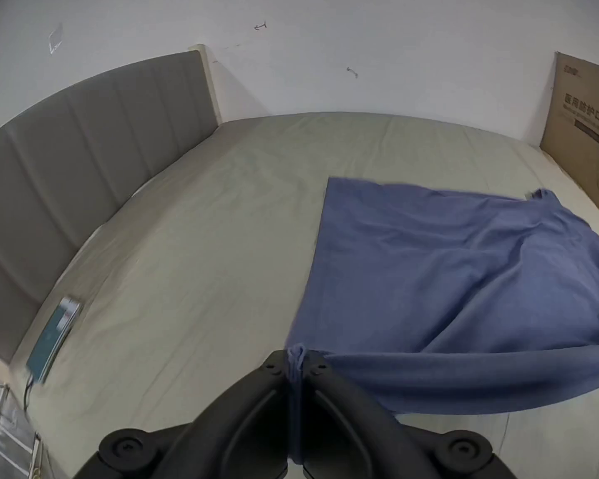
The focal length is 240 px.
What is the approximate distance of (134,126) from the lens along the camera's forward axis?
0.509 meters

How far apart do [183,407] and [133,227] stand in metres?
0.382

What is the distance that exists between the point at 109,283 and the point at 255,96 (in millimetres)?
901

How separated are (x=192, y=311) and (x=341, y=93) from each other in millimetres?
915

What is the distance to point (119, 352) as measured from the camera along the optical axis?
0.709 feet

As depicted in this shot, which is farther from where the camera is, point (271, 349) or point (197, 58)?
point (197, 58)

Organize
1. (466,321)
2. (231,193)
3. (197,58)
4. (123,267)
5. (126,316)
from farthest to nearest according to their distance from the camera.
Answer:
(197,58)
(231,193)
(123,267)
(126,316)
(466,321)

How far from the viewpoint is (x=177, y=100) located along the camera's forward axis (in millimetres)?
650

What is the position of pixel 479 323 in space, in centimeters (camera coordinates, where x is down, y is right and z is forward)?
(8.3, 18.3, 18.5)

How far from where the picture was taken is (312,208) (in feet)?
1.253

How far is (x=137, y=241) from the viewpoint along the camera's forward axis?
0.375 meters

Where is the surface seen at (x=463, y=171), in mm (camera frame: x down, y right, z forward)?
(-158, 372, 446)

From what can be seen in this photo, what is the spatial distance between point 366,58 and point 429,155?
0.505 meters

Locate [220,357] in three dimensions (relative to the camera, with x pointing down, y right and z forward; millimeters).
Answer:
(120, -81, 214)

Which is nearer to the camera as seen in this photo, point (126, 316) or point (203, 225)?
point (126, 316)

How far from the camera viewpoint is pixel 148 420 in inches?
6.25

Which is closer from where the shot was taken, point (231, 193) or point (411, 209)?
point (411, 209)

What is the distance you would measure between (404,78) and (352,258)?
2.747 feet

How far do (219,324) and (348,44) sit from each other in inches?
37.81

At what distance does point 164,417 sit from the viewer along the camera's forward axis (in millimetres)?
164

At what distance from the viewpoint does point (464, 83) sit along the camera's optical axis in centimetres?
64.4

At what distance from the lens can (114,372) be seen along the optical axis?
19.5 centimetres

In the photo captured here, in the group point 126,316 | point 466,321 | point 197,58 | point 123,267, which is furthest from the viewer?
point 197,58
